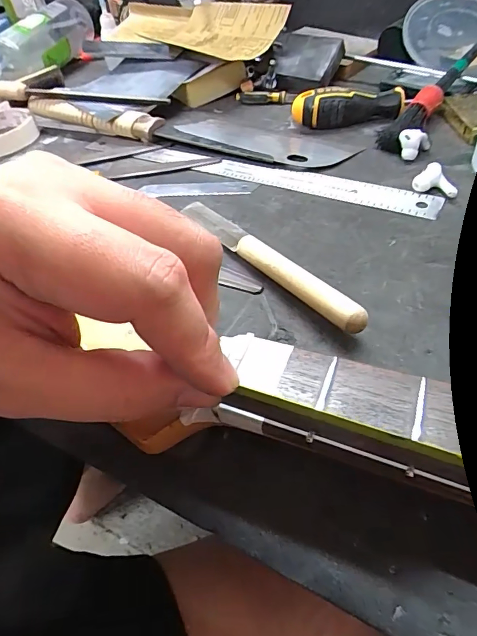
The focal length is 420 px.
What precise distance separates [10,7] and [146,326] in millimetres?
851

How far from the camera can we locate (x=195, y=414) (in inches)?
6.74

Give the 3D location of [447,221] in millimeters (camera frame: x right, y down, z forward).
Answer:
(138, -64, 275)

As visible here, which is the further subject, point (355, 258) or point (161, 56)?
point (161, 56)

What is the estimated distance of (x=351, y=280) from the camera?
246mm

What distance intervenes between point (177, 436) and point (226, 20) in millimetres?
479

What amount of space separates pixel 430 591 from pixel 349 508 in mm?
35

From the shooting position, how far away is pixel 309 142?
0.365 metres

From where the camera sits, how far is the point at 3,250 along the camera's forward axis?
106 mm

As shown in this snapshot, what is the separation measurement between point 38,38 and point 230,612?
0.706m

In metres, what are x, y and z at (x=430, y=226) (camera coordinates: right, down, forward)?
(0.125, -0.060, 0.273)

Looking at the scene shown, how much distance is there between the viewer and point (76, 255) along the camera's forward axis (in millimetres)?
105

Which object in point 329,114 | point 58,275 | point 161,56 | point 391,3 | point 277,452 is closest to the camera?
point 58,275

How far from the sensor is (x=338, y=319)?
0.665ft

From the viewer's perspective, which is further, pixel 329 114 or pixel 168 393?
pixel 329 114

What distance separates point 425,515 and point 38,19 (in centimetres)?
70.5

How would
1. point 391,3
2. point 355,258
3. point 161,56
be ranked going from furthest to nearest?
point 391,3, point 161,56, point 355,258

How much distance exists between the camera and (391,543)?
0.494 ft

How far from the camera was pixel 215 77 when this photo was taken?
44.0cm

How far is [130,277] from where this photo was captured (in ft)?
0.350

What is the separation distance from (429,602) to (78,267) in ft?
0.499

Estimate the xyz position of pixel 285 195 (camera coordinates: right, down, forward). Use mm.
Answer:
(36, -92, 317)
